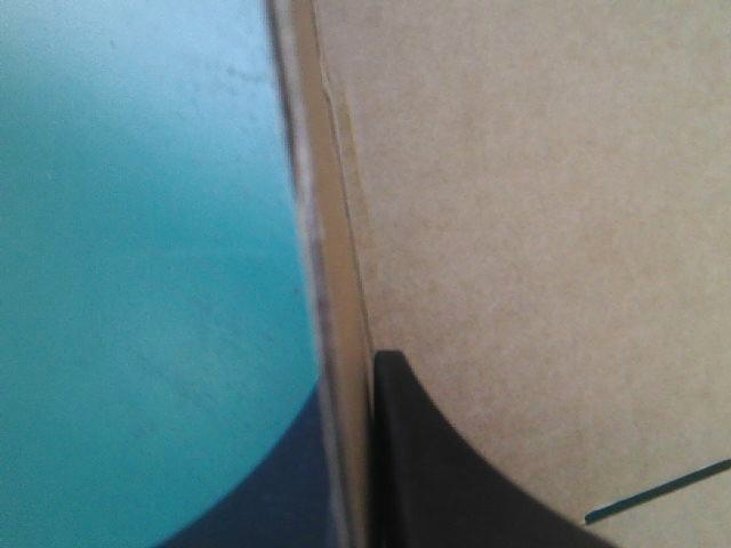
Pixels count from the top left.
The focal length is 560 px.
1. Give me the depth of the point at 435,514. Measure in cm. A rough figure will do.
Roughly 6 centimeters.
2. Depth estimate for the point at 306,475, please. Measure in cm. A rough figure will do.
That's 7 centimeters.
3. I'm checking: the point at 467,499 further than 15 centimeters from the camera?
no
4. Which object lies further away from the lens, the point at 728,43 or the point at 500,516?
It would be the point at 728,43.
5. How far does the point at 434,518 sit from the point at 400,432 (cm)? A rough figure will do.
They're about 2 centimeters apart.
